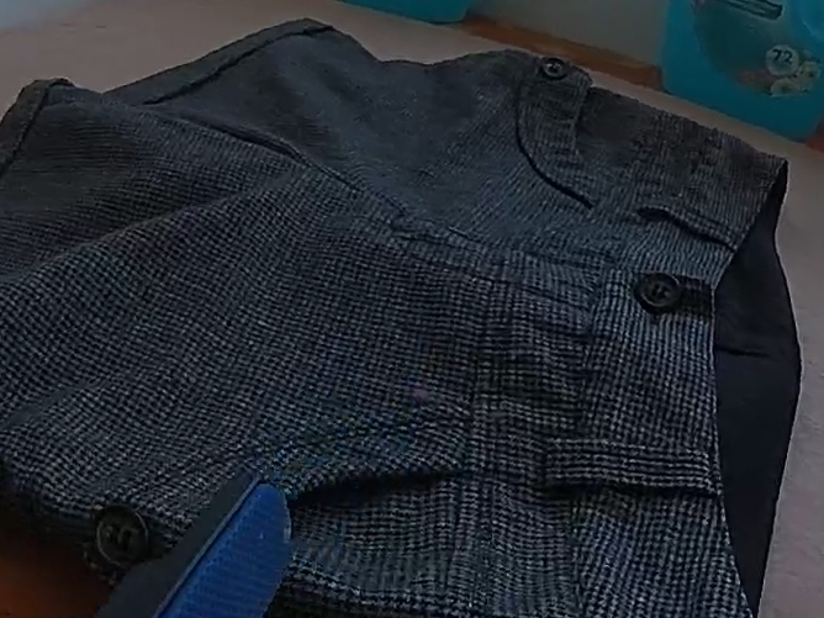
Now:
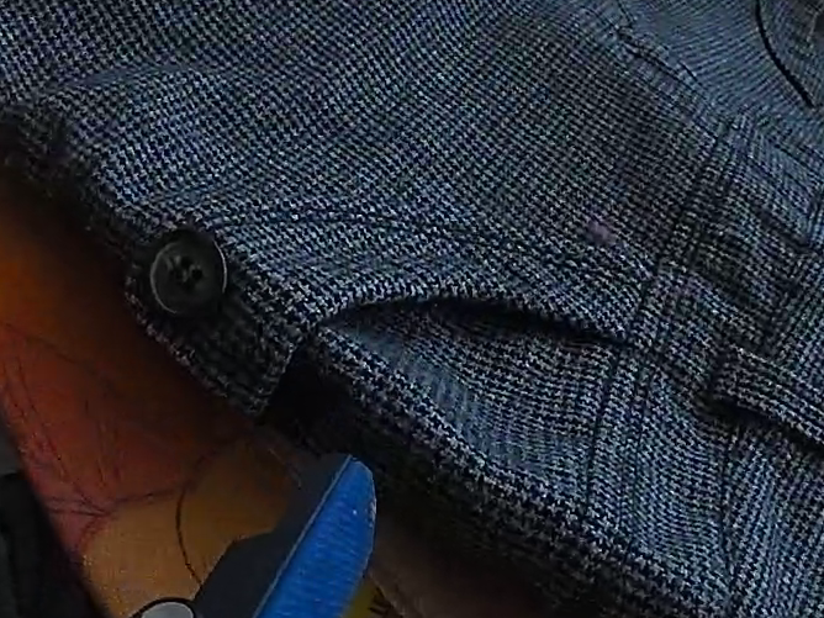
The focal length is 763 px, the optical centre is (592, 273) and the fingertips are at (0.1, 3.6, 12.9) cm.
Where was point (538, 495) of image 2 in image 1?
[403, 601]
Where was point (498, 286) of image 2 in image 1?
[349, 467]
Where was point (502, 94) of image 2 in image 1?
[313, 317]
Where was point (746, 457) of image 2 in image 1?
[588, 519]
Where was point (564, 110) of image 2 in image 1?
[364, 310]
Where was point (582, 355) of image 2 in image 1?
[433, 493]
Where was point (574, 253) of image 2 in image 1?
[403, 419]
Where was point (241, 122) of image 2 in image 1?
[125, 416]
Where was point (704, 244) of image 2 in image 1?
[505, 370]
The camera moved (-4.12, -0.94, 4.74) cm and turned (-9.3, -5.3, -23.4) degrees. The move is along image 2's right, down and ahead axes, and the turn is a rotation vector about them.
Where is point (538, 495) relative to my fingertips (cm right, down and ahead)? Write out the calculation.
Match in image 1: (403, 601)
Lens distortion: too large to triangulate
Depth: about 13.0 cm
Right of the camera = (x - centre x) * depth / focal length = (538 - 592) * 13.0 / 763 = -0.9 cm
Down from the camera = (y - centre y) * depth / focal length = (495 - 273) * 13.0 / 763 = 3.8 cm
From the fingertips = (right, down, depth) - fingertips = (-0.9, 3.8, 13.0) - (0.1, 3.6, 12.9) = (-1.0, 0.2, 0.1) cm
Would the fingertips close on that exact spot? yes
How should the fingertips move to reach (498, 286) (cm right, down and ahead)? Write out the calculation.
Match in image 1: (349, 467)
Lens distortion: too large to triangulate
Depth: about 17.8 cm
Right of the camera = (x - centre x) * depth / focal length = (498 - 592) * 17.8 / 763 = -2.2 cm
Down from the camera = (y - centre y) * depth / focal length = (286 - 273) * 17.8 / 763 = 0.3 cm
From the fingertips = (right, down, depth) - fingertips = (-2.2, 0.3, 17.8) - (0.1, 3.6, 12.9) = (-2.3, -3.3, 4.9) cm
Would the fingertips close on that exact spot? no
